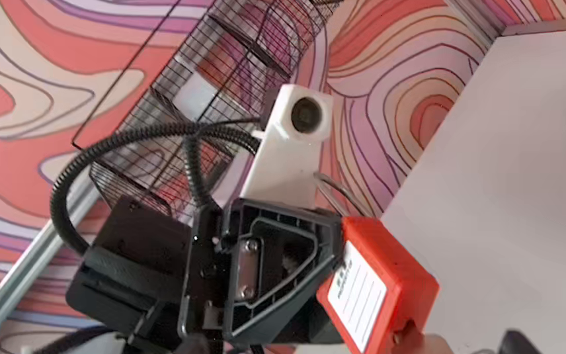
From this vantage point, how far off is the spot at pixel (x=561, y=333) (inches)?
14.6
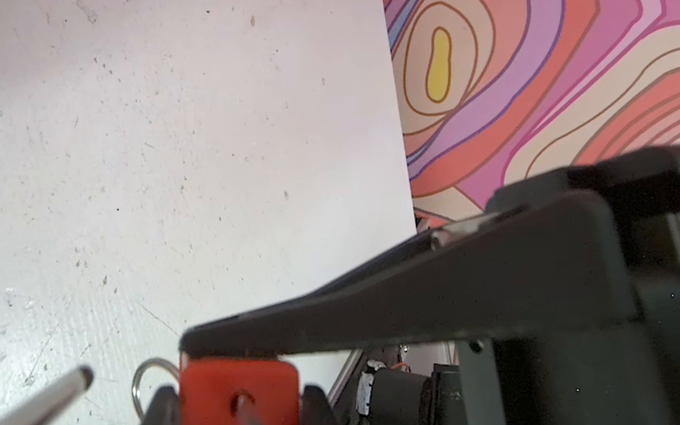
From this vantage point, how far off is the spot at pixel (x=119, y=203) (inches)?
10.8
